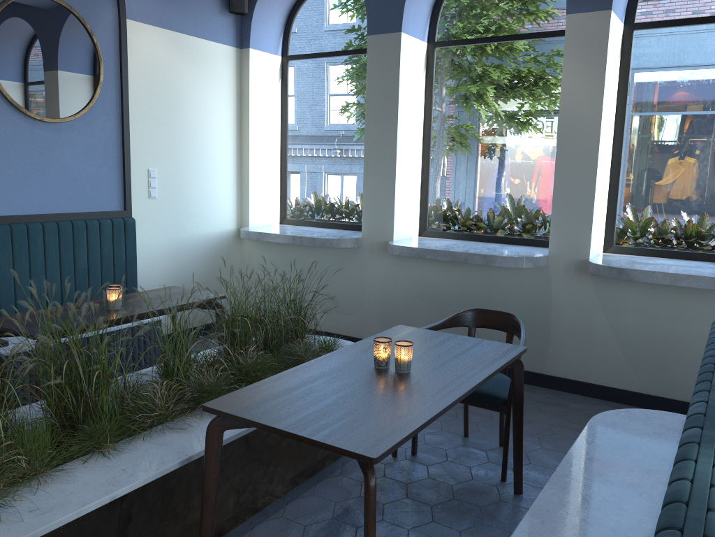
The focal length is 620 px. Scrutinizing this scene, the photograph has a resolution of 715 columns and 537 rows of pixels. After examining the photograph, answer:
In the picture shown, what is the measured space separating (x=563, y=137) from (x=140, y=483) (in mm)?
3564

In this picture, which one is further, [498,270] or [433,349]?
[498,270]

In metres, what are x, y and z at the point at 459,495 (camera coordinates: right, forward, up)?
(0.51, 3.06, -1.12)

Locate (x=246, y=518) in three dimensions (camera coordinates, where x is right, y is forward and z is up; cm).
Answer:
(-50, 279, -113)

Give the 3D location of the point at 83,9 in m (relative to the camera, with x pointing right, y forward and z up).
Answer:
(-1.98, 4.48, 1.87)

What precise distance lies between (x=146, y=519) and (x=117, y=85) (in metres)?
3.60

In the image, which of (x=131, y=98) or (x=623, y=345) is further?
(x=131, y=98)

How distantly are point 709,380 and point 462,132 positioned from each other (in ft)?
12.1

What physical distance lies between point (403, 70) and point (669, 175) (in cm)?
219

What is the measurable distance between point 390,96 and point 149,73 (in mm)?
1970

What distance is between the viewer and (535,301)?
15.2 feet

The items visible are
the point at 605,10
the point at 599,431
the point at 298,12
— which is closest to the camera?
the point at 599,431

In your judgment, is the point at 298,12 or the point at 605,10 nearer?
the point at 605,10

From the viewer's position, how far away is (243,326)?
3410mm

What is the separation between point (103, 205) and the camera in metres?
4.80

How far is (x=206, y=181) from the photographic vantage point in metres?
5.67

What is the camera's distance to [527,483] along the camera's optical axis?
3.20 meters

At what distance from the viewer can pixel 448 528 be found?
2.77 meters

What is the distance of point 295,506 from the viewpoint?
292cm

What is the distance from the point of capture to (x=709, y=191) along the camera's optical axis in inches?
173

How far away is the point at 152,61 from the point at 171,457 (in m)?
3.73

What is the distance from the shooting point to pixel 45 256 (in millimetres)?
4361

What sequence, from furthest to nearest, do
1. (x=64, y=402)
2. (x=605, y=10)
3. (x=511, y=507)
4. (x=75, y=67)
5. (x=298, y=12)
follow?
(x=298, y=12), (x=75, y=67), (x=605, y=10), (x=511, y=507), (x=64, y=402)
